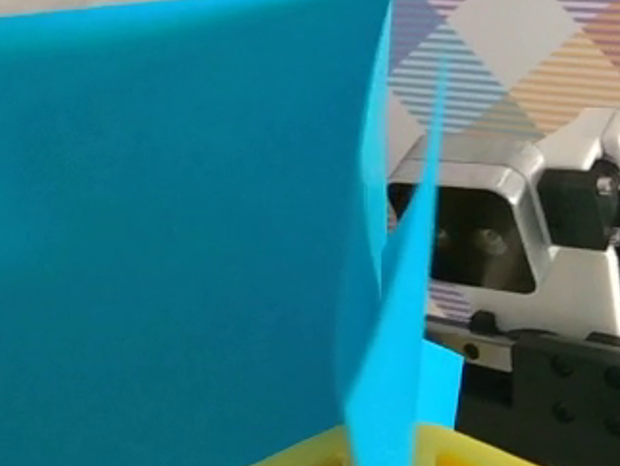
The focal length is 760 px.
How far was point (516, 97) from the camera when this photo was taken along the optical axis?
2.230ft

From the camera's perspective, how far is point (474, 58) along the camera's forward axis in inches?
26.92

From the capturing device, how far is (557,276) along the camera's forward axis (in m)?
0.222

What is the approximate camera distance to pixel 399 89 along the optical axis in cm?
72.8

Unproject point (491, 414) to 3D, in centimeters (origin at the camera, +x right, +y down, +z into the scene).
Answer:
(5.7, 5.7, 23.7)

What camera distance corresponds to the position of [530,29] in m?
0.651

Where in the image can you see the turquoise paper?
(70,295)

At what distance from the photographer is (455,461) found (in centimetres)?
8.0

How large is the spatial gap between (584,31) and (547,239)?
1.606 feet

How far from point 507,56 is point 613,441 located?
516mm

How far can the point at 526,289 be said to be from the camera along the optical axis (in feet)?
0.703

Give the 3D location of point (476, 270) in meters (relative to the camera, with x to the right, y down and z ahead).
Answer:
(0.049, 0.011, 0.219)

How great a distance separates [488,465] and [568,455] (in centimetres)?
16.5

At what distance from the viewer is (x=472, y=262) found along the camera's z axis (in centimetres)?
21.7
